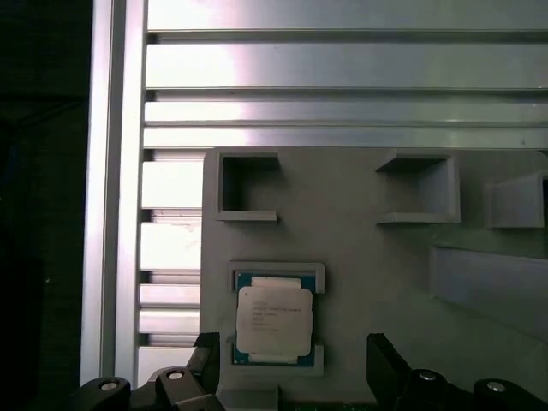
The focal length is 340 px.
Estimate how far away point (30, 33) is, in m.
1.108
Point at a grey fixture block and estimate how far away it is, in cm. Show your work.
Position in the image: (516, 201)
Opposite edges: (516, 178), (516, 227)
Apparent span = 227 - 178 = 49 px
Physical span: about 2.7 cm
Distance from the camera = focal length * physical span / apparent span = 340 * 2.7 / 49 = 18.7 cm
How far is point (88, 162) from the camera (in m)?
0.222
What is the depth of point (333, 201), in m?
0.212
